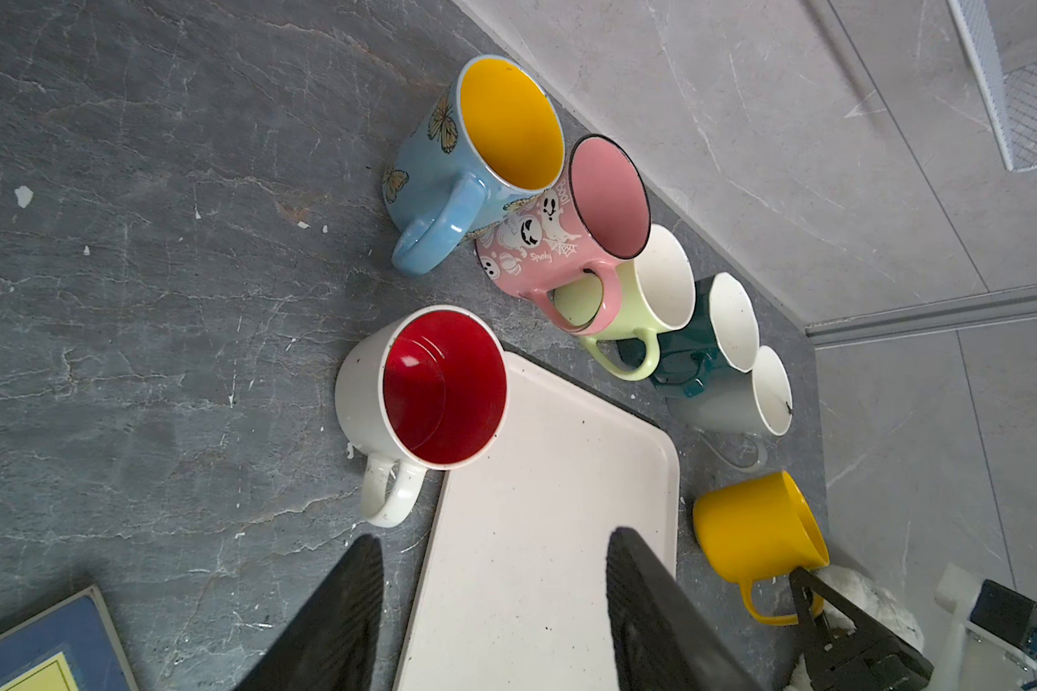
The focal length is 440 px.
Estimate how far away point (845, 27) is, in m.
0.418
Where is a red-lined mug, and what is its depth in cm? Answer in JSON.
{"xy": [583, 226], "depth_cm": 28.8}
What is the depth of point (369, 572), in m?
0.083
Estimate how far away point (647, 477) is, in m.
0.442
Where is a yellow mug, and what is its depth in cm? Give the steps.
Position in the image: (758, 533)
Edge pixels: (719, 574), (817, 525)
Apparent size = sqrt((817 - 719)^2 + (574 - 525)^2) = 110 px
Actual size ≈ 10.5 cm
Distance = focal length * actual size / apparent size = 440 * 10.5 / 110 = 42.0 cm
